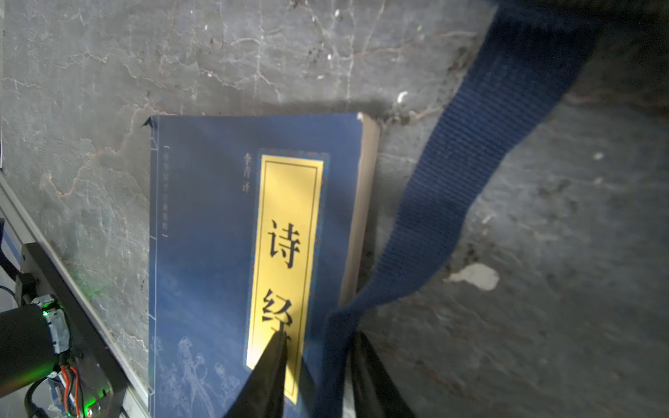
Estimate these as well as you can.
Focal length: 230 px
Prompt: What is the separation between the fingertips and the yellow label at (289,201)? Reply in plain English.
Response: The straight-line distance between the gripper tips and the yellow label at (289,201) is 2.1 in.

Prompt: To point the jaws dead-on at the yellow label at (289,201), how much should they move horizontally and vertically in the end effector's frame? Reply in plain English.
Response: The sideways and vertical offset from the gripper's axis to the yellow label at (289,201) is 0.4 in left and 1.9 in up.

